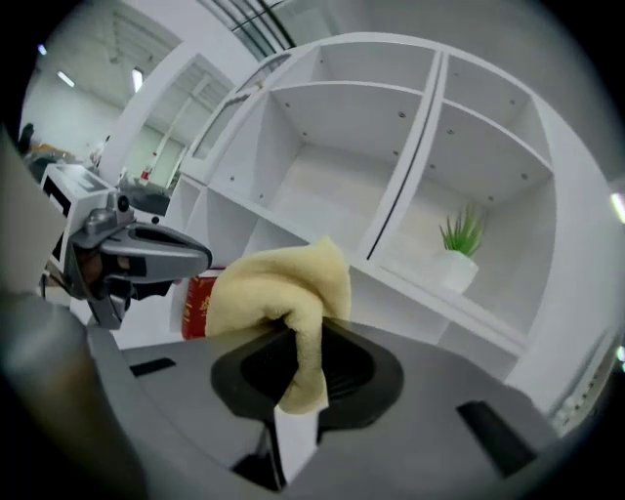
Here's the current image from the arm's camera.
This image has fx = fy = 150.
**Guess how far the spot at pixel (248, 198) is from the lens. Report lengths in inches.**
17.2 in

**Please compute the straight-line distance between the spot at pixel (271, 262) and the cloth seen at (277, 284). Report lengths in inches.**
0.6 in

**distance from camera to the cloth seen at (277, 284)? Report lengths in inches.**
3.6 in

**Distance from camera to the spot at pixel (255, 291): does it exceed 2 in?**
yes

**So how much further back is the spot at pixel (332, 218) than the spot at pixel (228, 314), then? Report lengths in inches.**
14.2 in

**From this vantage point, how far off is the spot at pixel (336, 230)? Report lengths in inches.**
17.0 in

